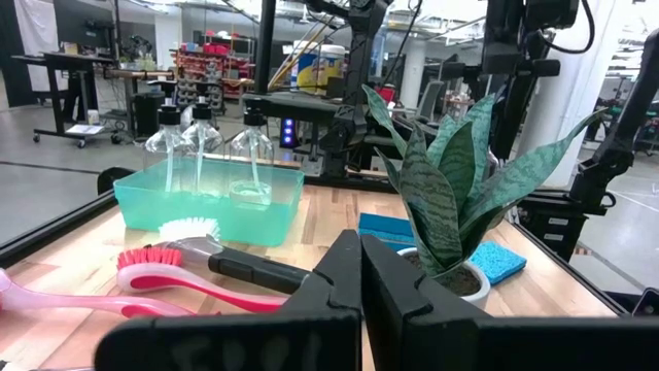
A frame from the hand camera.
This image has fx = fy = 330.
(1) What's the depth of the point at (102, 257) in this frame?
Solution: 41.2 centimeters
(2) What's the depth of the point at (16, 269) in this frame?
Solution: 36.9 centimeters
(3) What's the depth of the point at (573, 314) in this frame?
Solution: 41.3 centimeters
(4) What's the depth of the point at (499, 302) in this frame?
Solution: 42.5 centimeters
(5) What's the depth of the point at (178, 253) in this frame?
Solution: 38.0 centimeters
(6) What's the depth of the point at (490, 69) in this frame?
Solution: 57.4 centimeters
